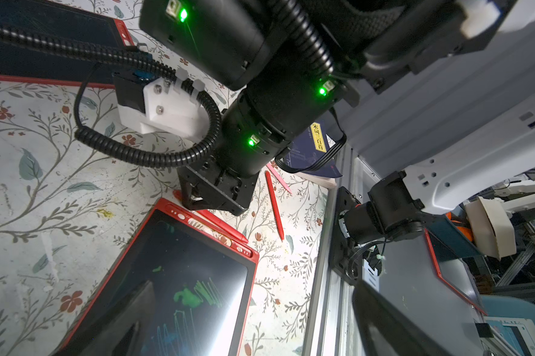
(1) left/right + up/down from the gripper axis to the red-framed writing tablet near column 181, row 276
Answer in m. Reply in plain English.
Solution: Go 0.072 metres left and 0.094 metres down.
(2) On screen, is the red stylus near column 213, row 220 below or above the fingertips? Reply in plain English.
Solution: The red stylus near column 213, row 220 appears above the fingertips in the picture.
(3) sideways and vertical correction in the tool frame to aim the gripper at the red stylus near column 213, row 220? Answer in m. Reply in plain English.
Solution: Move 0.048 metres left and 0.078 metres down.
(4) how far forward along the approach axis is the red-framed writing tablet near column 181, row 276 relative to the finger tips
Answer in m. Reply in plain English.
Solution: Still 0.081 metres.
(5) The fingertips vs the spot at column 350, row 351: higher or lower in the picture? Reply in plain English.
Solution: In the picture, the fingertips appear higher than the spot at column 350, row 351.
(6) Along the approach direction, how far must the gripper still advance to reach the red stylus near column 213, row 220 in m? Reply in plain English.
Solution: 0.144 metres along the approach axis.
